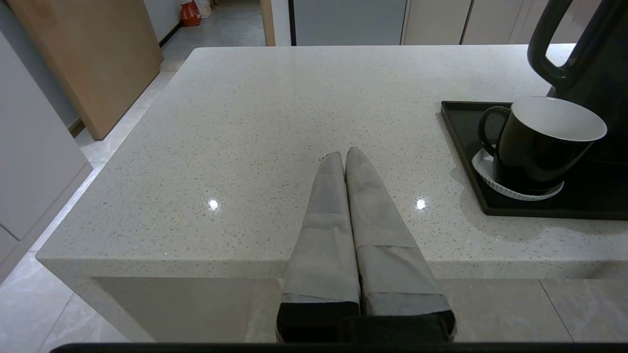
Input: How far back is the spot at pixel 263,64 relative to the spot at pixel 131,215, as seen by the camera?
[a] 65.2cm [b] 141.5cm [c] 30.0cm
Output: [c]
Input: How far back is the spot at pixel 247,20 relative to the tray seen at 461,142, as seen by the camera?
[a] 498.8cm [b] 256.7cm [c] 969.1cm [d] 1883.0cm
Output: [b]
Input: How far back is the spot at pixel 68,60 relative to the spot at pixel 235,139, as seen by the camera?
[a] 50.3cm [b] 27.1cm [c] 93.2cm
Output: [c]
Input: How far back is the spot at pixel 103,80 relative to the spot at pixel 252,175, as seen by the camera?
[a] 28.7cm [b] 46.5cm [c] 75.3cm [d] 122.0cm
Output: [d]
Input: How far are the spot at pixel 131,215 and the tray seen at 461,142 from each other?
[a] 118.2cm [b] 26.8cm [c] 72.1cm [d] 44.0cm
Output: [d]
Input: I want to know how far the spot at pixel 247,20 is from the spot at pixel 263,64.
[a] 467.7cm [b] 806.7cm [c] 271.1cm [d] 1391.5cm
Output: [c]
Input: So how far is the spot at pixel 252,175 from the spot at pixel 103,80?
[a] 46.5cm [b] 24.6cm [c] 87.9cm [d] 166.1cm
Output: [d]
